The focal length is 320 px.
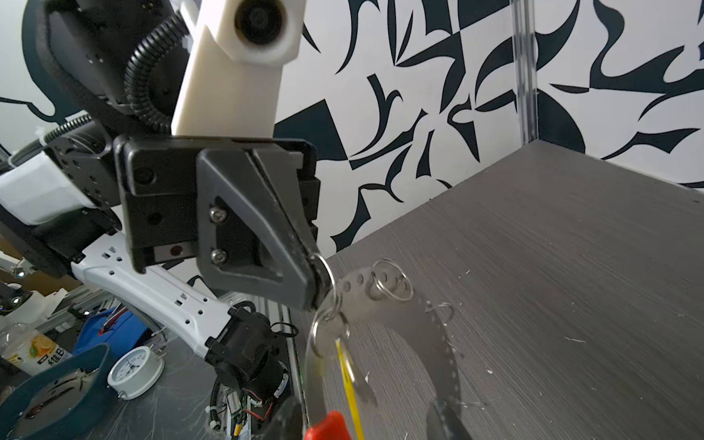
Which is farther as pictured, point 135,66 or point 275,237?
point 135,66

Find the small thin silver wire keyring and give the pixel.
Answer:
[334,290]

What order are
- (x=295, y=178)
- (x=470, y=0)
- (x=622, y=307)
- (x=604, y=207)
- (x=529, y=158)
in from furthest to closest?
(x=529, y=158), (x=470, y=0), (x=604, y=207), (x=622, y=307), (x=295, y=178)

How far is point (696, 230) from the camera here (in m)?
0.45

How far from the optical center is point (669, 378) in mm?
331

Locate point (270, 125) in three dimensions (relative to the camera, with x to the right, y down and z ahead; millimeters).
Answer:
(-46, -50, 186)

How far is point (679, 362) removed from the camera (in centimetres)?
33.8

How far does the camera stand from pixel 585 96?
2.153ft

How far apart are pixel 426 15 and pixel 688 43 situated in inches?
17.01

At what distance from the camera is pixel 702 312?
1.199ft

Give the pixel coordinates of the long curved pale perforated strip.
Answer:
[424,327]

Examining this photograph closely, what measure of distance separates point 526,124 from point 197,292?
837 mm

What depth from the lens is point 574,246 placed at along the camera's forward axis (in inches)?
20.06

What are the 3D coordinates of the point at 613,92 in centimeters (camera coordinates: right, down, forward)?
(50.5, -22.9, 59.8)

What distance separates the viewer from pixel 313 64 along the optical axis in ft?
2.12

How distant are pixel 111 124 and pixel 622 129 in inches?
31.37

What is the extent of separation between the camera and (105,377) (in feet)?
2.07

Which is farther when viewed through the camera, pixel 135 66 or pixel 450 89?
pixel 450 89

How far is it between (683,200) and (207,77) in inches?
27.65
